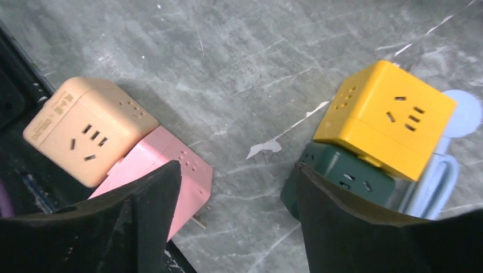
From this camera angle, which side of the yellow cube socket at (x=386, y=119) should you avoid searching to find the pink plastic cube socket at (x=160, y=148): right or left? right
Pushing the pink plastic cube socket at (x=160, y=148) in a straight line until it touches the yellow cube socket at (x=386, y=119): which way does the pink plastic cube socket at (x=160, y=148) travel in the camera's view, left or right? right
Judged from the camera's view, is the sentence 'the tan plastic cube socket at (x=91, y=122) is not on the gripper's left' false or true? false
